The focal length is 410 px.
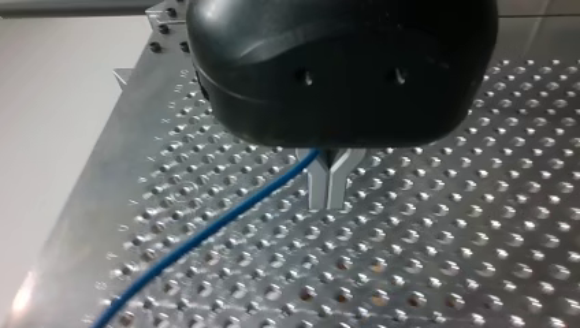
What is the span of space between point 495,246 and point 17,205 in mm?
320

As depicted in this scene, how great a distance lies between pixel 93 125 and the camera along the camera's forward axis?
1.145ft

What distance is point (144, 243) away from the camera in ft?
0.867

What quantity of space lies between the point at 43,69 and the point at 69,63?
0.082 feet

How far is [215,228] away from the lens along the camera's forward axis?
0.261 m

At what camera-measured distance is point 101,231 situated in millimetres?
273

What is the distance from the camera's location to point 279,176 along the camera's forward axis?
28.9 cm

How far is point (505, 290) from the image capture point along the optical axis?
230mm

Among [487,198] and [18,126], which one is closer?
[487,198]

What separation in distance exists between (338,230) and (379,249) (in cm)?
2.8

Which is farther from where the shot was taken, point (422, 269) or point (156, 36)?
point (156, 36)

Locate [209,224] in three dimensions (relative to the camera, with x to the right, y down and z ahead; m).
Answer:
(-0.054, 0.033, 0.268)

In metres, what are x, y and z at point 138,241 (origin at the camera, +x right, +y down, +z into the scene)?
(-0.099, 0.043, 0.266)

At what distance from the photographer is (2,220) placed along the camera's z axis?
0.289m

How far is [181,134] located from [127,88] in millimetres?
82

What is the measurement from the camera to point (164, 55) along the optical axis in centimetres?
39.1

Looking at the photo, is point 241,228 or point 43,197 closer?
point 241,228

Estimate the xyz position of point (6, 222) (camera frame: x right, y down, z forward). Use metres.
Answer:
(-0.199, 0.034, 0.288)

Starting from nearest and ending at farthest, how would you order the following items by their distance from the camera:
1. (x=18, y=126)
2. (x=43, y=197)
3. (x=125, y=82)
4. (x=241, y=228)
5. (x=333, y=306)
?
(x=333, y=306), (x=241, y=228), (x=43, y=197), (x=18, y=126), (x=125, y=82)

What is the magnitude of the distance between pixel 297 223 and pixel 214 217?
55 millimetres

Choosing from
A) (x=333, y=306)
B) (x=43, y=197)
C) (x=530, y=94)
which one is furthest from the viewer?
(x=530, y=94)

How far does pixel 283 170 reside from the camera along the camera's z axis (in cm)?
29.3

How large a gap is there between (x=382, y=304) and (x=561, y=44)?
288 millimetres
